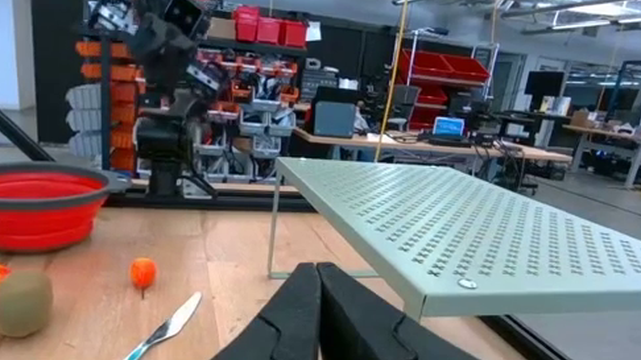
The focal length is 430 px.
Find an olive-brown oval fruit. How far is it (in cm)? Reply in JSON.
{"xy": [23, 298], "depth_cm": 36.4}
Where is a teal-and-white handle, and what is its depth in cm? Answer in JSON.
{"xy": [133, 356], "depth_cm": 36.0}
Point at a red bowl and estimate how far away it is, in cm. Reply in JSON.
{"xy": [28, 203], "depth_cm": 48.1}
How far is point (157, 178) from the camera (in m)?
0.742
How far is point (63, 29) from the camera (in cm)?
435.2
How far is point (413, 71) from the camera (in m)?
4.925
